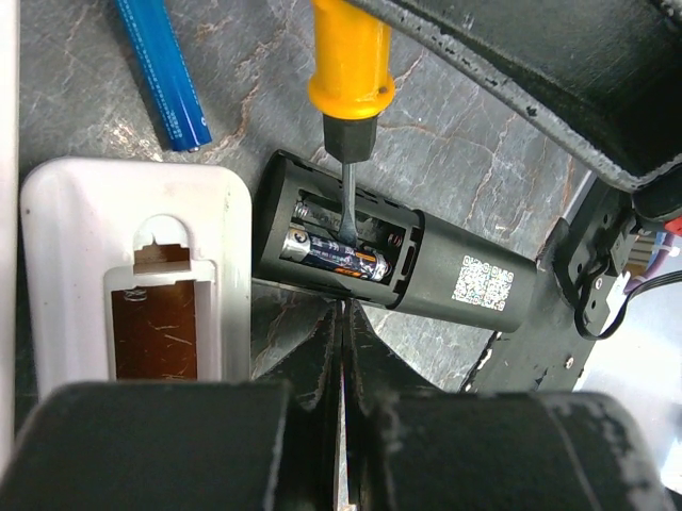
Find the distance between the point at 36,325 and the camera. (in m) Tell me briefly.
Answer:
Around 0.084 meters.
Can you estimate how far the point at 36,325 is from the point at 483,30 (m)? Tell me briefly.
Answer:
Roughly 0.101 meters.
Out of the point at 483,30 and the point at 181,413, which one is the farther away? Tell me briefly.
Answer:
the point at 483,30
I'd like the distance from the camera to the point at 470,358. (in m) Answer in a sentence.
Answer:
The camera is 0.214 meters from the point at 470,358.
